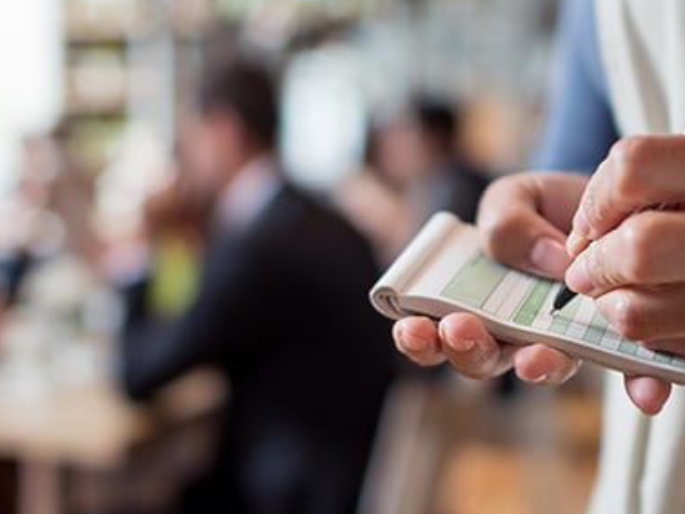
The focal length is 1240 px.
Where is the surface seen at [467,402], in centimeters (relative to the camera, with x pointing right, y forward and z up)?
(37, 364, -43)

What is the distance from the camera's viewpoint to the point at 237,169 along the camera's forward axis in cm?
285

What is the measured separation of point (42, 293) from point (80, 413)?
0.53 metres

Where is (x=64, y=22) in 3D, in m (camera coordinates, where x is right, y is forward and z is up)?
(-1.72, 7.58, 1.45)

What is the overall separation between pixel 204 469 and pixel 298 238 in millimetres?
630

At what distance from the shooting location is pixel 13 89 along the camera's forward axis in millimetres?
7477

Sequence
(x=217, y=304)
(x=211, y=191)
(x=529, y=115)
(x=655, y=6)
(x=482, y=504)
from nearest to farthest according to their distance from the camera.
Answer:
(x=655, y=6) → (x=217, y=304) → (x=211, y=191) → (x=482, y=504) → (x=529, y=115)

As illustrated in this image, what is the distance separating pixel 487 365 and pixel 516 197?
0.47 feet

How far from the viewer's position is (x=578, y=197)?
77cm

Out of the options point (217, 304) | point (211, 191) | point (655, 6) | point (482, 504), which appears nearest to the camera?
point (655, 6)

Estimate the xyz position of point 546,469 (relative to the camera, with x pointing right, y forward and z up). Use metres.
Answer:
(0.66, 4.03, -0.69)

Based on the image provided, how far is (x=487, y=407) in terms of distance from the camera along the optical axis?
3878 mm

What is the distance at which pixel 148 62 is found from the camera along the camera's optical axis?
300 inches

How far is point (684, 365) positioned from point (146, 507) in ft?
9.10

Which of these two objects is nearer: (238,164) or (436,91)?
(238,164)

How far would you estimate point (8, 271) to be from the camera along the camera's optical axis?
182 inches

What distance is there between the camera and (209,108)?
2867mm

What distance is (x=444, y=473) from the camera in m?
3.46

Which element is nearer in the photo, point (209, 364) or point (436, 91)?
point (209, 364)

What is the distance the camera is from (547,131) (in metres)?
0.99

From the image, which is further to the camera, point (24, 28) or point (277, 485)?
point (24, 28)

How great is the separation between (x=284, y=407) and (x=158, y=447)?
58cm

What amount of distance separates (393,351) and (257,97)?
0.74 metres
